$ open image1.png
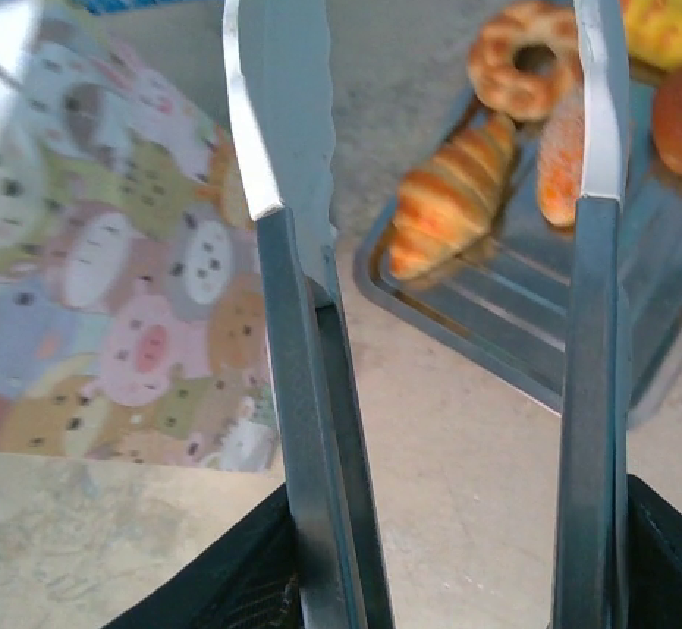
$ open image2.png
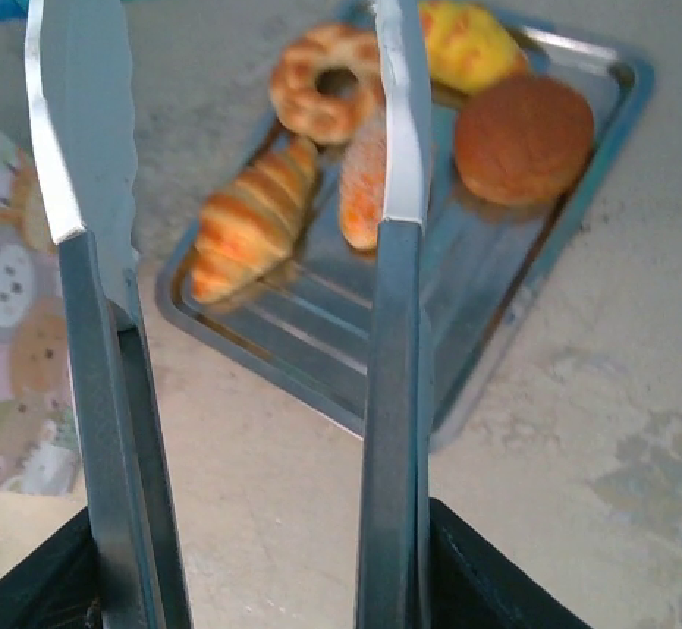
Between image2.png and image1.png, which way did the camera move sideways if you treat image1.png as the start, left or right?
right
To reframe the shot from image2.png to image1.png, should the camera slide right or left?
left
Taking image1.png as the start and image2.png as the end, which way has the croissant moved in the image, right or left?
left
